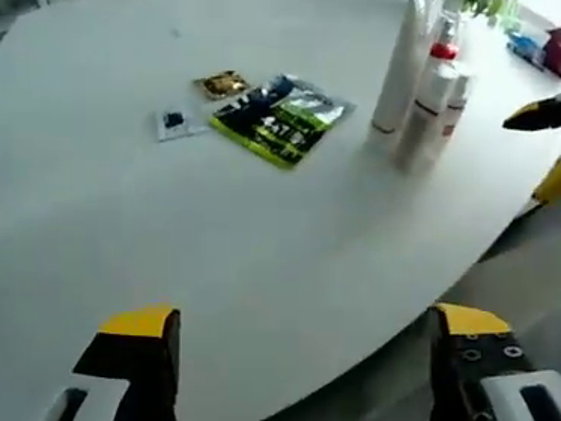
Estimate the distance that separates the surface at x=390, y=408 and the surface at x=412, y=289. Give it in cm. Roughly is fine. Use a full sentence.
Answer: The actual distance between the surface at x=390, y=408 and the surface at x=412, y=289 is close to 10 cm.
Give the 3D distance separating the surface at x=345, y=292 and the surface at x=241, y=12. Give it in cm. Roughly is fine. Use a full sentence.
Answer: As the crow flies, the surface at x=345, y=292 to the surface at x=241, y=12 is 64 cm.
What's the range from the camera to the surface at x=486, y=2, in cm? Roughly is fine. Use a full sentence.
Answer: In camera coordinates, the surface at x=486, y=2 has a depth of 71 cm.
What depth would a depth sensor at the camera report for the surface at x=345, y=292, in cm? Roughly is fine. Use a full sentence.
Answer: Along the camera's viewing axis, the surface at x=345, y=292 is 24 cm out.
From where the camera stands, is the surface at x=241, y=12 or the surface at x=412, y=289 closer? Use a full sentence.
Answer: In this photo, of the surface at x=241, y=12 and the surface at x=412, y=289, the one closer to the camera is the surface at x=412, y=289.
